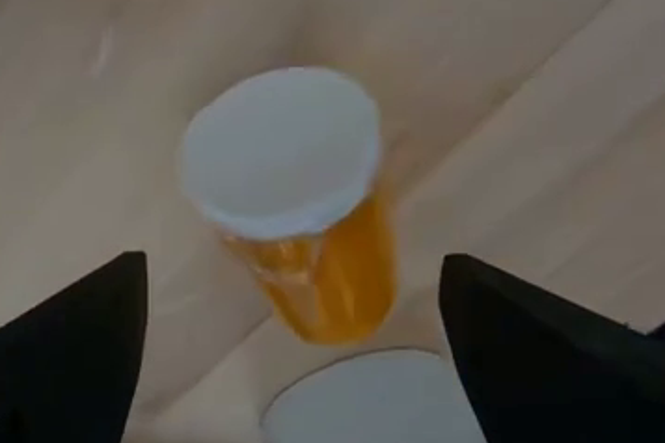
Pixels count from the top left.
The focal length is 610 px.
The white cap located at column 278, row 157 is roughly 0.044 m across.
Relative to the camera, the white cap located at column 278, row 157 sits at a depth of 0.126 m.
